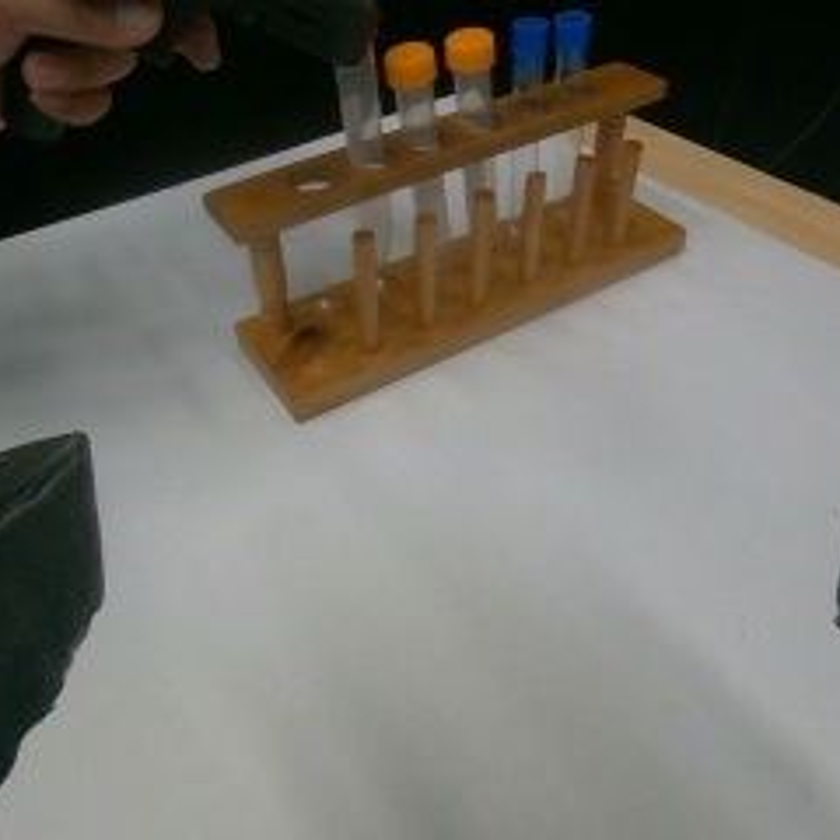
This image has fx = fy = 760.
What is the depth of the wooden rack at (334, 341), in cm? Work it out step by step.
Physical size ≈ 19.6 cm
Edges: (260, 304), (636, 172)
Apparent size = sqrt((636 - 260)^2 + (304 - 172)^2) = 398 px
Depth = focal length * physical size / apparent size = 760 * 19.6 / 398 = 37.4 cm
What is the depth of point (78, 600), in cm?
8.1
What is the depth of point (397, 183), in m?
0.330
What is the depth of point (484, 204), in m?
0.330
